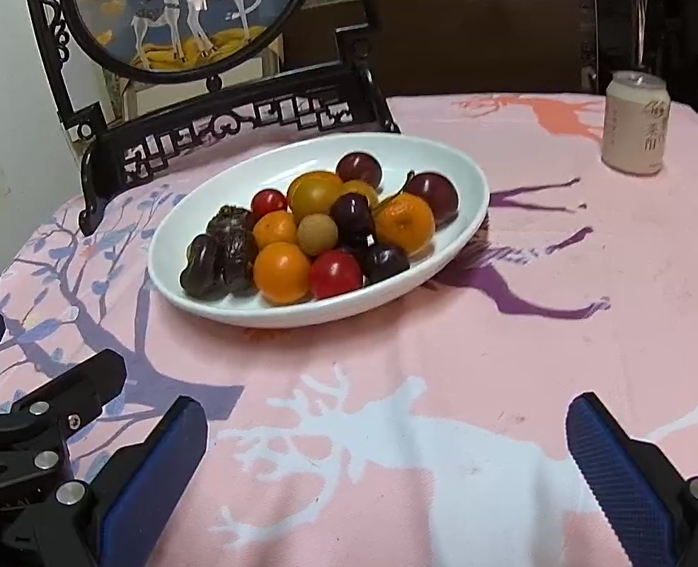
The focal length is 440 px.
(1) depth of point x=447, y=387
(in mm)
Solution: 206 mm.
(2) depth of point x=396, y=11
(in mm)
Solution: 992 mm.
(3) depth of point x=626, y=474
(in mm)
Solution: 72 mm.
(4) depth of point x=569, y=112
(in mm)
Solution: 473 mm.
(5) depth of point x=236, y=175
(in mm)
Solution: 397 mm.
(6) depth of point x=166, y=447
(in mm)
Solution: 89 mm.
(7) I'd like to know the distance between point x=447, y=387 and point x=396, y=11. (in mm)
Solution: Close to 1105 mm.
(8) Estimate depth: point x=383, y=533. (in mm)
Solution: Point x=383, y=533 sits about 155 mm away.
